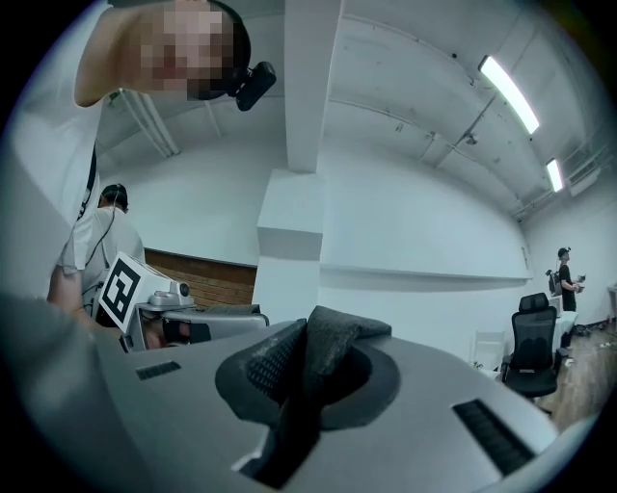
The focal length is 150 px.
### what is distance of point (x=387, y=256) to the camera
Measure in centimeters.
Its depth is about 107.7 centimeters.

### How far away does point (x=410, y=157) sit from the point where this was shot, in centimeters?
Looks like 166.5 centimeters.

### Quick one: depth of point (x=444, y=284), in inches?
That's 47.8 inches.

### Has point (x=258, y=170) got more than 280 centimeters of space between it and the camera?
no

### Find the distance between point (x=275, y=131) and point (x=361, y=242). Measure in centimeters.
They're about 172.9 centimeters apart.

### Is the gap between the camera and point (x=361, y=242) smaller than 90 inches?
yes

